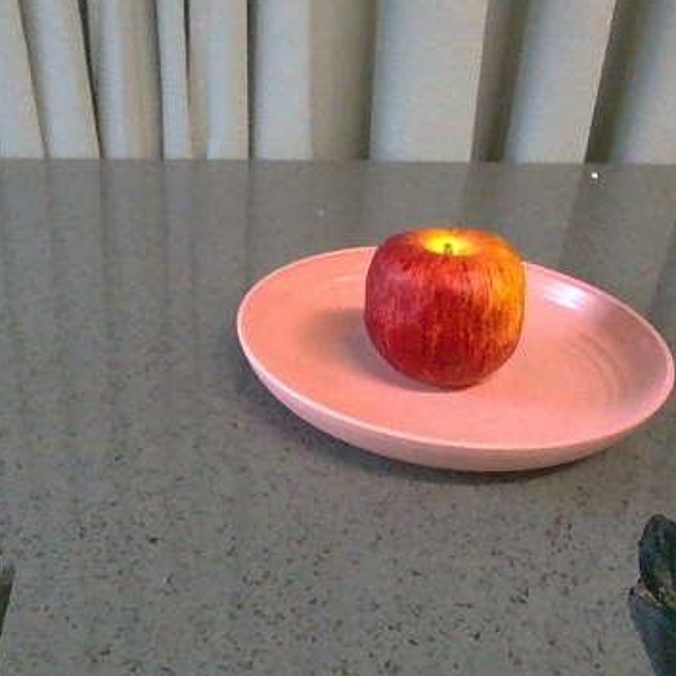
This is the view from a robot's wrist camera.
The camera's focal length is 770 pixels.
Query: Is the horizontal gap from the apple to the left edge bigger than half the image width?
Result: yes
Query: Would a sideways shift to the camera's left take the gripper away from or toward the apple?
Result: away from
